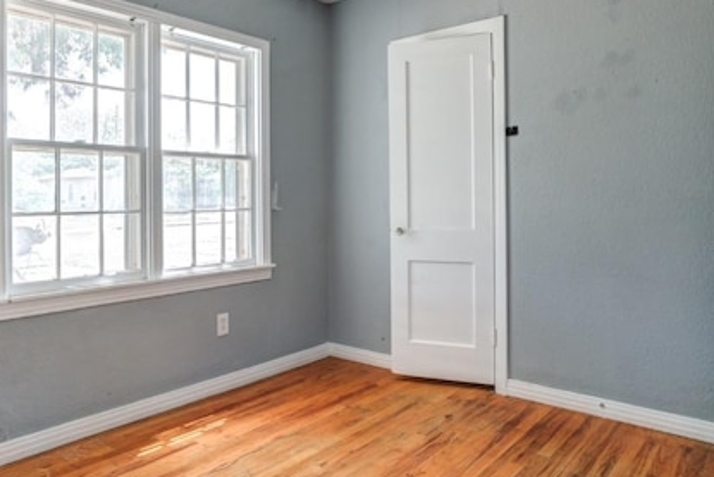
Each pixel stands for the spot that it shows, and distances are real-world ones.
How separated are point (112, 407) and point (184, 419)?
1.25 feet

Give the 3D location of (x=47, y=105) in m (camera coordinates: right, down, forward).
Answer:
(-1.52, -0.65, 2.51)

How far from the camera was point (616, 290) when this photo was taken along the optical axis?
9.96 ft

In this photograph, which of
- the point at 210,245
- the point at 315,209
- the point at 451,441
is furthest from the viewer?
the point at 315,209

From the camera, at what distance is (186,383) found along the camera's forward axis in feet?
10.5

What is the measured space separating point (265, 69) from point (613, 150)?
2.16m

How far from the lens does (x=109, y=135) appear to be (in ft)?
9.06

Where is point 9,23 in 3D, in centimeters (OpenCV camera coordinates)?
(-165, -102, 238)

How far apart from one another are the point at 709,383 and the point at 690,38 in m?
1.67

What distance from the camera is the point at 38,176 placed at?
251 cm

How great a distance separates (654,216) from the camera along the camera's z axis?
2.89 m

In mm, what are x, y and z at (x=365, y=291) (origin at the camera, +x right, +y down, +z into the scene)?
(51, 378, 4025)

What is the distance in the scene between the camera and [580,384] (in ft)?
10.5

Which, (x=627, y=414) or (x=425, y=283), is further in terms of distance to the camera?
(x=425, y=283)

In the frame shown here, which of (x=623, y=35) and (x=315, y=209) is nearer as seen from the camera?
(x=623, y=35)

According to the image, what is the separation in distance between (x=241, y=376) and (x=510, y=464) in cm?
170

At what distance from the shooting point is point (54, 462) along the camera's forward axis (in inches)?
97.2

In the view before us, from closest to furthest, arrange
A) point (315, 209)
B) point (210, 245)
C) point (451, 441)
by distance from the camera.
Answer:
1. point (451, 441)
2. point (210, 245)
3. point (315, 209)

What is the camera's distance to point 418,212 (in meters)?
3.62

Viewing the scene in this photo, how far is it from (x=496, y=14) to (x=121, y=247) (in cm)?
259

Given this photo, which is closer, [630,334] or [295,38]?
[630,334]

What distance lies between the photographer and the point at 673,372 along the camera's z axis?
2.90 meters

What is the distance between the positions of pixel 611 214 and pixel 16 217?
301 cm
